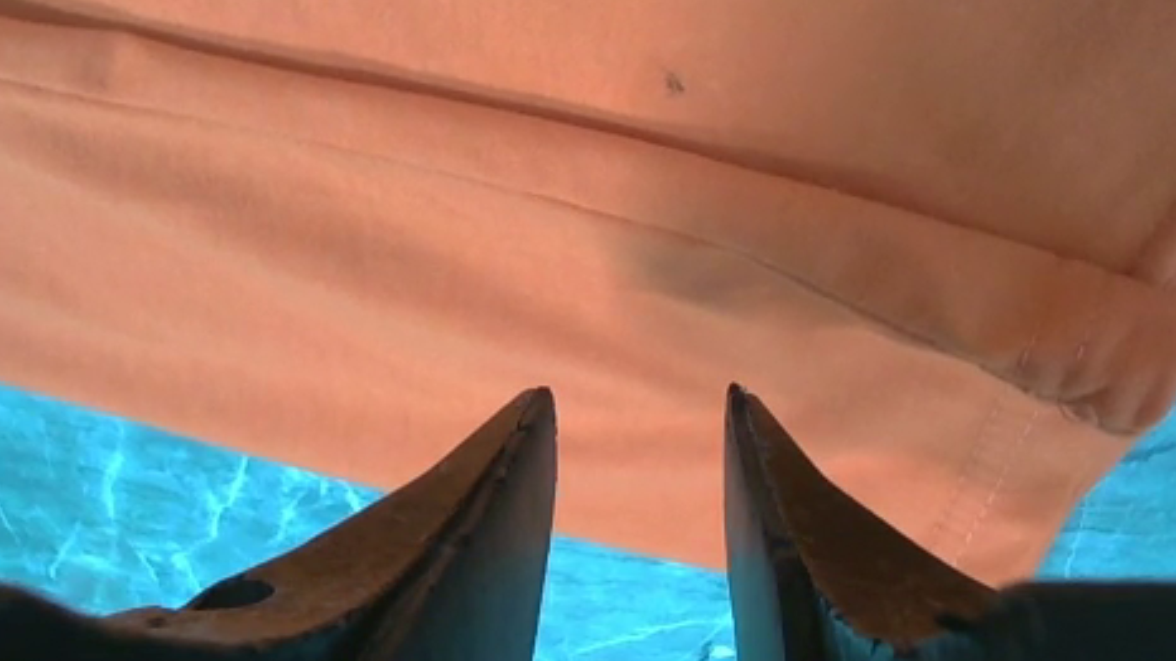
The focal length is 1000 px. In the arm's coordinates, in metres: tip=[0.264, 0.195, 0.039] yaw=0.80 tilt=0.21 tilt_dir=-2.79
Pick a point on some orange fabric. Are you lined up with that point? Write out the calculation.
Orange fabric: pixel (339, 74)
Spot straight below the gripper: (668, 298)
Offset right in the picture ≈ -0.050 m
Offset up in the picture ≈ 0.036 m
Picture right, in the arm's axes = (cos(yaw), sin(yaw)) = (cos(0.80), sin(0.80)) = (0.697, 0.717)
Picture up, in the arm's axes = (-sin(yaw), cos(yaw)) = (-0.717, 0.697)
Move = offset right * picture right + offset up * picture up = -0.050 * (0.697, 0.717) + 0.036 * (-0.717, 0.697) = (-0.061, -0.011) m
New position = tip + move = (0.264, 0.195) + (-0.061, -0.011) = (0.203, 0.184) m
Length of the move = sqrt((-0.061)^2 + (-0.011)^2) = 0.062 m
Lined up (within 0.02 m)? 0.062 >= 0.02, so no
